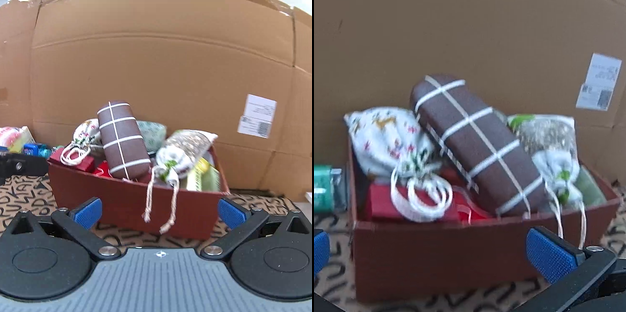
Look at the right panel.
- viewer distance to the dark red box at (x=450, y=255): 10.1 in.
- the reindeer-print drawstring pouch at (x=389, y=140) ↔ the brown checked case at (x=477, y=146) distance: 3.0 in.
- the brown checked case at (x=477, y=146) overall length: 6.1 in.
